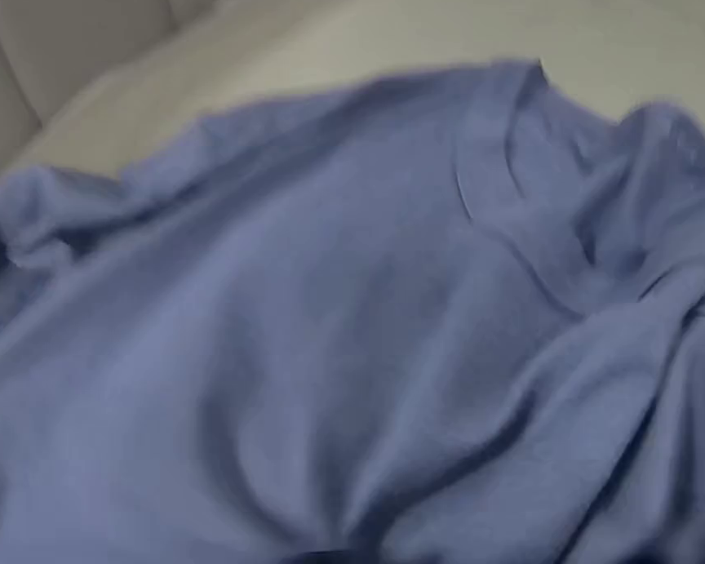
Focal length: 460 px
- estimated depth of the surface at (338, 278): 18 cm
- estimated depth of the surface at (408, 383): 15 cm
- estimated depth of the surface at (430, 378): 14 cm
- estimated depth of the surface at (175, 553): 14 cm
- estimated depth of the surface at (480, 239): 17 cm
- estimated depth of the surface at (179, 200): 25 cm
